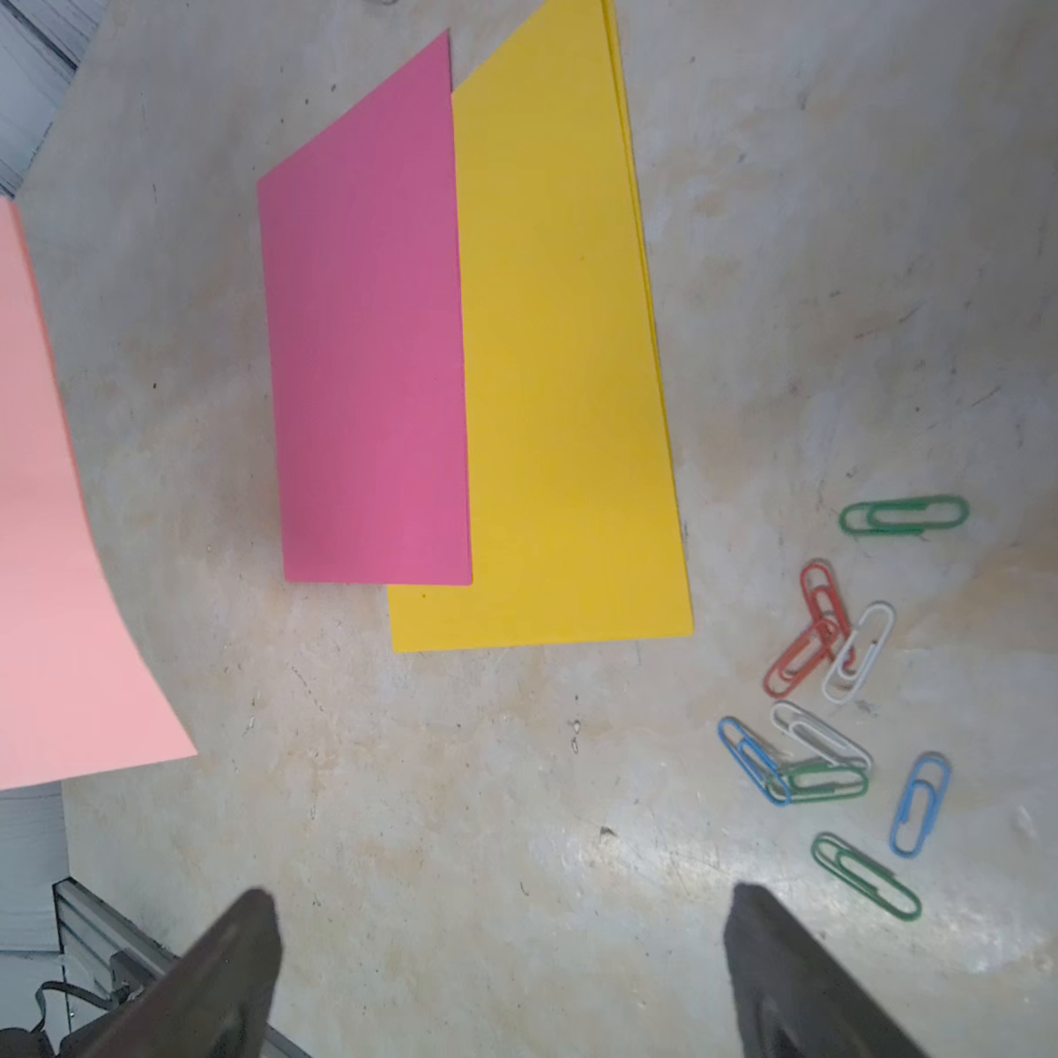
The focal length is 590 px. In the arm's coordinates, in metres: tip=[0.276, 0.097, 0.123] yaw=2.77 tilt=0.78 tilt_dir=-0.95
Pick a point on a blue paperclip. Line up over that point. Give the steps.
Blue paperclip: at (931, 758)
Going straight down, the gripper lands at: (750, 719)
Offset right in the image ≈ 0.045 m
Offset up in the image ≈ -0.001 m
Image right, in the arm's axes = (cos(yaw), sin(yaw)) = (cos(2.77), sin(2.77)) = (-0.932, 0.363)
Image up, in the arm's axes = (-sin(yaw), cos(yaw)) = (-0.363, -0.932)
Move = offset right · image right + offset up · image up = 0.045 · (-0.932, 0.363) + (-0.001) · (-0.363, -0.932) = (-0.042, 0.017) m
Goal = tip + move = (0.276, 0.097) + (-0.042, 0.017) = (0.234, 0.114) m
Length of the move = √((-0.042)² + 0.017²) = 0.045 m
Lined up before moving (within 0.02 m)? 0.045 ≥ 0.02, so no
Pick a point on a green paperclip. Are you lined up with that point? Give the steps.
Green paperclip: at (878, 526)
Going straight down, the gripper lands at: (750, 719)
Offset right in the image ≈ 0.032 m
Offset up in the image ≈ 0.055 m
Image right, in the arm's axes = (cos(yaw), sin(yaw)) = (cos(2.77), sin(2.77)) = (-0.932, 0.363)
Image up, in the arm's axes = (-sin(yaw), cos(yaw)) = (-0.363, -0.932)
Move = offset right · image right + offset up · image up = 0.032 · (-0.932, 0.363) + 0.055 · (-0.363, -0.932) = (-0.050, -0.040) m
Goal = tip + move = (0.276, 0.097) + (-0.050, -0.040) = (0.226, 0.057) m
Length of the move = √((-0.050)² + (-0.040)²) = 0.064 m
Lined up (within 0.02 m)? 0.064 ≥ 0.02, so no
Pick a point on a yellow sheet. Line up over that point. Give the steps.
Yellow sheet: at (572, 482)
Going straight down, the gripper lands at: (750, 719)
Offset right in the image ≈ -0.063 m
Offset up in the image ≈ 0.069 m
Image right, in the arm's axes = (cos(yaw), sin(yaw)) = (cos(2.77), sin(2.77)) = (-0.932, 0.363)
Image up, in the arm's axes = (-sin(yaw), cos(yaw)) = (-0.363, -0.932)
Move = offset right · image right + offset up · image up = -0.063 · (-0.932, 0.363) + 0.069 · (-0.363, -0.932) = (0.034, -0.087) m
Goal = tip + move = (0.276, 0.097) + (0.034, -0.087) = (0.310, 0.010) m
Length of the move = √(0.034² + (-0.087)²) = 0.093 m
Lined up before moving (within 0.02 m)? 0.093 ≥ 0.02, so no
